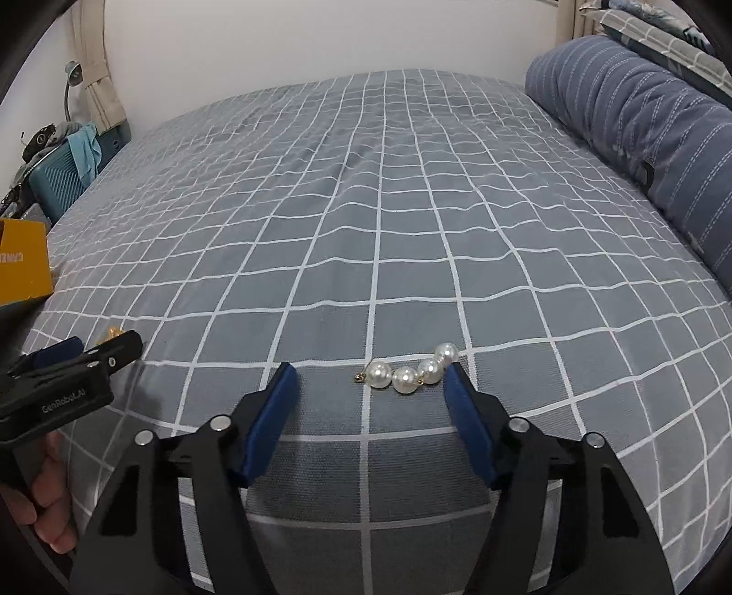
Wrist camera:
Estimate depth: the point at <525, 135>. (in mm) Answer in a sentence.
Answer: Relative to the camera, the point at <525, 135> sits at a depth of 407 mm.
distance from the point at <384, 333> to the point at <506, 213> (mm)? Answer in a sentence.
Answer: The actual distance between the point at <384, 333> and the point at <506, 213> is close to 166 mm.
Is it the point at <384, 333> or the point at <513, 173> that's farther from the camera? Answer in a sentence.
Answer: Between the point at <384, 333> and the point at <513, 173>, the more distant from the lens is the point at <513, 173>.
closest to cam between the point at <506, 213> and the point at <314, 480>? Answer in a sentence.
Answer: Between the point at <506, 213> and the point at <314, 480>, the one more in the foreground is the point at <314, 480>.
